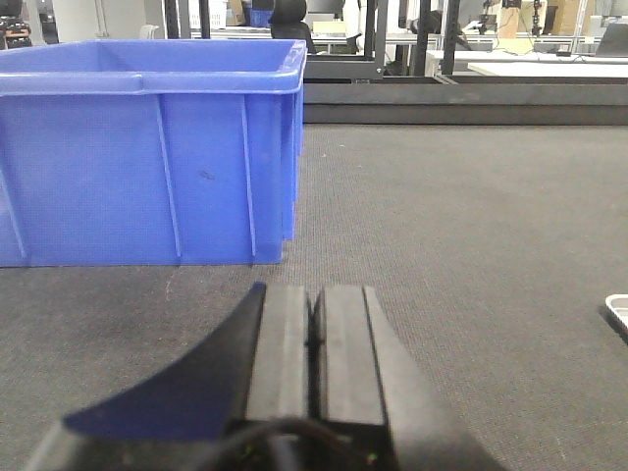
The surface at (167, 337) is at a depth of 34.2 cm.
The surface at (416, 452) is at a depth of 6.3 cm.
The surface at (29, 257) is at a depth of 42.8 cm.
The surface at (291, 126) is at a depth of 40.5 cm.
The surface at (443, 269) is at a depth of 44.1 cm.
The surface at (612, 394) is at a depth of 29.9 cm.
